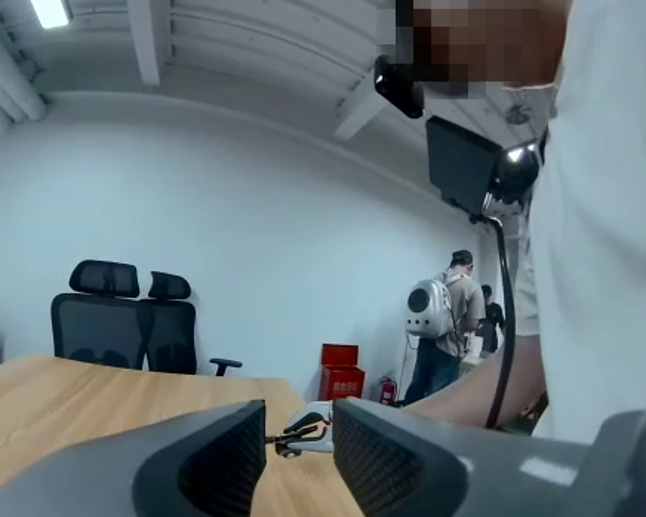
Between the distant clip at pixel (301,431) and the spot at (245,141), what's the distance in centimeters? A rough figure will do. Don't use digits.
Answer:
One hundred seventy centimetres
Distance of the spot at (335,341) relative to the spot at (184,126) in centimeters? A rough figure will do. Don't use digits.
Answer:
One hundred ninety centimetres
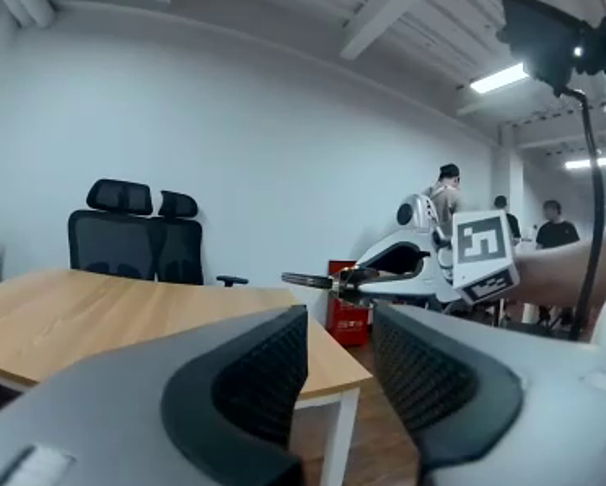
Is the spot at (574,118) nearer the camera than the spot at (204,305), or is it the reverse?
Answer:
The spot at (204,305)
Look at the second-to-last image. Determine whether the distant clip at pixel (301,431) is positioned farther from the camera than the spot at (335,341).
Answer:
Nope
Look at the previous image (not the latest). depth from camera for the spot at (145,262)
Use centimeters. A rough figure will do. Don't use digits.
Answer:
One hundred eighteen centimetres
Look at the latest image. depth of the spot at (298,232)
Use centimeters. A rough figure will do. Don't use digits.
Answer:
One hundred seventy-eight centimetres
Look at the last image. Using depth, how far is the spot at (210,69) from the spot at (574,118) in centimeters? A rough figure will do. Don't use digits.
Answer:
Three hundred forty-eight centimetres
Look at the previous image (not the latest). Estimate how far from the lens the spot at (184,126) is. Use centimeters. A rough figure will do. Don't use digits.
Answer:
One hundred thirty-one centimetres
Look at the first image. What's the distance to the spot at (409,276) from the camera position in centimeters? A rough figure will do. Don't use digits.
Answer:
One hundred ninety-four centimetres
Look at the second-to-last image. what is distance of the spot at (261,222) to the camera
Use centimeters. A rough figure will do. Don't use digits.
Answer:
One hundred forty-nine centimetres
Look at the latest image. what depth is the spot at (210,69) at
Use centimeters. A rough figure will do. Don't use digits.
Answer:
One hundred forty centimetres
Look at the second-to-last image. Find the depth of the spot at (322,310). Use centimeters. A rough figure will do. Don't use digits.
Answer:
One hundred sixty-one centimetres
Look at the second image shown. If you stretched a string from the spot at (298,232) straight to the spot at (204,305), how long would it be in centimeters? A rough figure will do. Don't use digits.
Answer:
Ninety-seven centimetres
